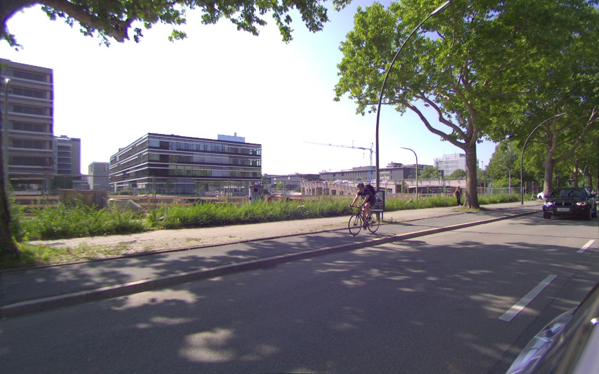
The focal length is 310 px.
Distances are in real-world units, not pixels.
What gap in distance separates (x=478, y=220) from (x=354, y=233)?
8.44 metres

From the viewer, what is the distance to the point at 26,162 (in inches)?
2658

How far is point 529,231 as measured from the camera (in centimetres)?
1129

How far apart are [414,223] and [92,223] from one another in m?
11.9

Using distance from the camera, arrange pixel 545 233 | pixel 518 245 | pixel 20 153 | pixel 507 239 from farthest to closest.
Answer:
pixel 20 153 > pixel 545 233 > pixel 507 239 > pixel 518 245

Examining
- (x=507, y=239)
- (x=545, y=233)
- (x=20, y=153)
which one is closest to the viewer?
(x=507, y=239)

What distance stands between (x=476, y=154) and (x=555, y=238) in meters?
13.2

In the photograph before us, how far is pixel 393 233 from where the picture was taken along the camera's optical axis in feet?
33.8

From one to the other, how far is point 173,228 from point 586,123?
50098 mm

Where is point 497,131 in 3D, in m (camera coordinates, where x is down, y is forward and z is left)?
(-5.98, 37.46, -24.41)

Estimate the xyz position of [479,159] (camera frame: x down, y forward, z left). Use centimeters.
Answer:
(-164, 2166, -1287)

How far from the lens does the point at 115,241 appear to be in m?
8.12

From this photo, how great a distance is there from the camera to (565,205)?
53.2 feet

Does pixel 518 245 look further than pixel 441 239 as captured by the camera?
No

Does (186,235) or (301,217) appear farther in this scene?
(301,217)

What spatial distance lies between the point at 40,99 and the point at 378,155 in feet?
270

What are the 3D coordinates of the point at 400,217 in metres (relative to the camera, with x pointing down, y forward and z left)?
(1.61, 15.15, -5.12)

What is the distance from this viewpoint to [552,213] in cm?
1671

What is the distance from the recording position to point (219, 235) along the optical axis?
9.24 m

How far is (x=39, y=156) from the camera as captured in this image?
68.8 meters

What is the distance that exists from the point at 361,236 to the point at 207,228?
524 cm

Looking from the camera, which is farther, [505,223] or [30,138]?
[30,138]

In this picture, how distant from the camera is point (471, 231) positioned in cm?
1174
